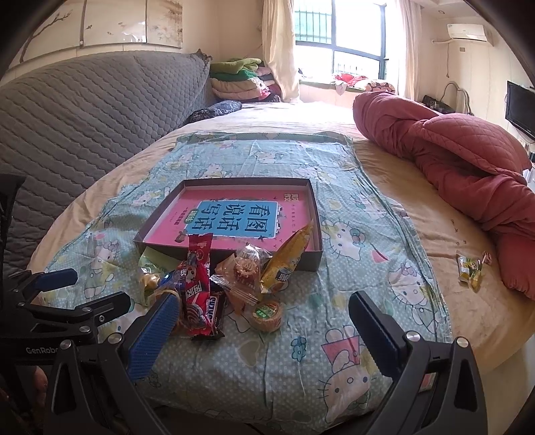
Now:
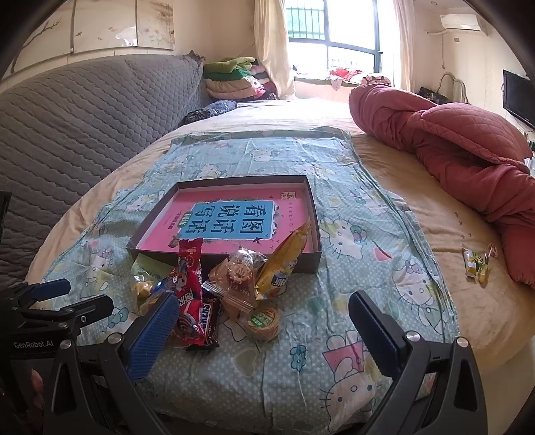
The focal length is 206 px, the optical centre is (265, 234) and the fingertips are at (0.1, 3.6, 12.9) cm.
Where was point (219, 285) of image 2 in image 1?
[226, 279]
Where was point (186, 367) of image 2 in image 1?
[191, 356]
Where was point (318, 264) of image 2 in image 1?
[319, 263]
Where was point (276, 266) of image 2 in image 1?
[280, 263]
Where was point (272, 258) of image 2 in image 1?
[276, 255]
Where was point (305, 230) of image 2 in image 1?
[308, 230]
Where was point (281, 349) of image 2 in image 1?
[283, 340]
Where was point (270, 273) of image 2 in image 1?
[274, 268]
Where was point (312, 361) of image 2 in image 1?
[311, 353]
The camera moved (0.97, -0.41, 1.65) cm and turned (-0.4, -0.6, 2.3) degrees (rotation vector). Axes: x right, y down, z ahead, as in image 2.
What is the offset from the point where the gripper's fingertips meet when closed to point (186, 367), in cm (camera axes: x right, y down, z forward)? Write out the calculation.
In image 1: (191, 356)
Lens distortion: too large to triangulate
Depth by eye: about 17.6 cm
Right of the camera: about -8.5 cm
Down from the camera: about 14.3 cm
Offset = (right, down, depth) - fingertips = (-8.5, 14.3, 17.6) - (0.1, 3.6, 12.9) = (-8.6, 10.7, 4.7) cm
Between the fingers? no
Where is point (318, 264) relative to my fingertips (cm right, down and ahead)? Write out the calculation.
In image 1: (319, 263)
Lens distortion: small
Corrected for the turn = (319, 263) rotated by (0.4, 0.6, -2.3) degrees = (322, 259)
Shift in y = 259 - 264 = -5 px, too small to triangulate
Depth by eye: about 26.4 cm
Right of the camera: about 7.1 cm
Down from the camera: about 4.0 cm
Offset = (right, down, depth) - fingertips = (7.1, 4.0, 26.4) - (0.1, 3.6, 12.9) = (7.0, 0.4, 13.5) cm
Between the fingers? no
